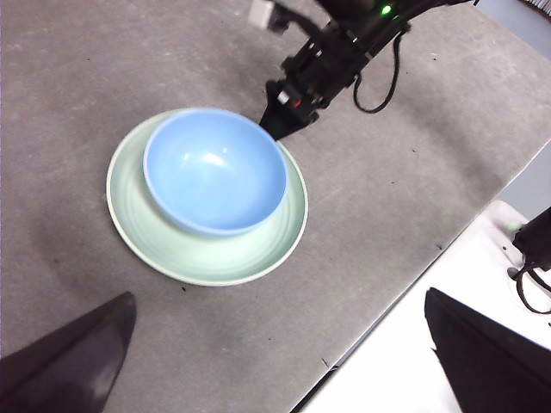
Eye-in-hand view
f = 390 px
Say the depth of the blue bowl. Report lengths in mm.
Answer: I'd say 440 mm.
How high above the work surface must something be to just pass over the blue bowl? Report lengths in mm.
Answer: Its top is 79 mm up.
